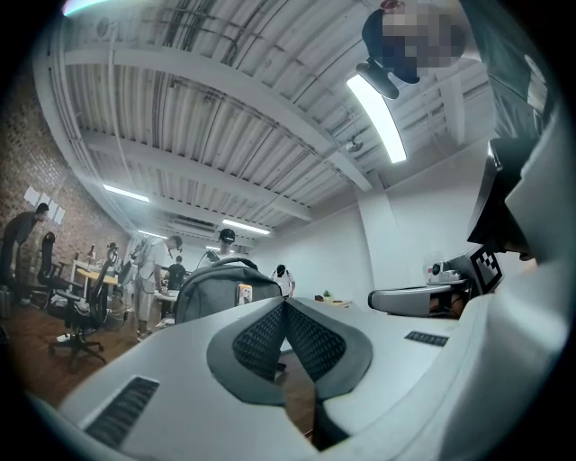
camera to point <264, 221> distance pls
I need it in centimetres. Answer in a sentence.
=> Measured from the camera, point <264, 221> is 426.9 centimetres away.
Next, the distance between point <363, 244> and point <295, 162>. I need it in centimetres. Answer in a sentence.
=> Measured point to point, point <363, 244> and point <295, 162> are 196.3 centimetres apart.
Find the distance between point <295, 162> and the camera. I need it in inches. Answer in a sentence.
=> The depth of point <295, 162> is 86.5 inches.
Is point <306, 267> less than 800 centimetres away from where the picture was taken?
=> Yes.
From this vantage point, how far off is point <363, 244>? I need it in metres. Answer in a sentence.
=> Point <363, 244> has a depth from the camera of 2.387 metres.
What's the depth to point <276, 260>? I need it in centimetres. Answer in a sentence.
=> From the viewpoint of this photo, point <276, 260> is 426.4 centimetres away.
